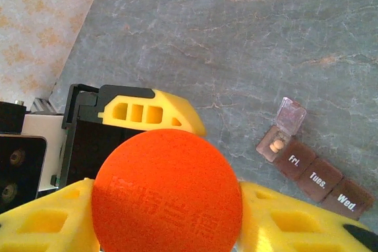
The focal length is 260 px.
The forward distance from the fingertips along the gripper's pointing direction to the dark reddish-brown container strip seen at column 315, row 174 is 0.131 m.
In the gripper's forward direction, the gap from the tips to the pale pill seen at column 277, row 145 measures 0.174 m.
The lateral shift required before the jaws line up with the round orange cap seen at column 167, row 196 is 0.001 m left.
Compared with the jaws, the pale pill seen at column 277, row 145 is off to the right.
